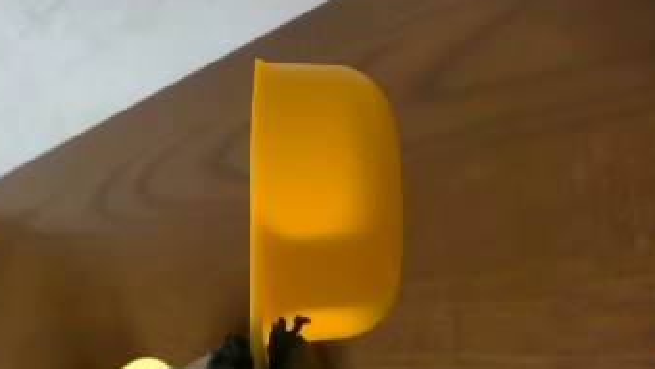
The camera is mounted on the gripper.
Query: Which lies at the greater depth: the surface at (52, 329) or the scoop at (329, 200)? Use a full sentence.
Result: As for the surface at (52, 329) and the scoop at (329, 200), the farther away is the surface at (52, 329).
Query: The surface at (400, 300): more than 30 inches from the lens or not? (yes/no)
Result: no
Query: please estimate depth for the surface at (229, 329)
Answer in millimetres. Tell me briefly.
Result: The surface at (229, 329) sits 438 millimetres from the camera.
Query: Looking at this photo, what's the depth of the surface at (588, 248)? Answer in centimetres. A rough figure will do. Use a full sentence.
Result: In this image, the depth of the surface at (588, 248) is roughly 30 centimetres.
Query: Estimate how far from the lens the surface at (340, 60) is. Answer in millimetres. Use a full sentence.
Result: The z-distance from the camera to the surface at (340, 60) is 445 millimetres.
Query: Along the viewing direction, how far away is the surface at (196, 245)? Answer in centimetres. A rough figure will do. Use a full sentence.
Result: Measured from the camera, the surface at (196, 245) is 49 centimetres away.
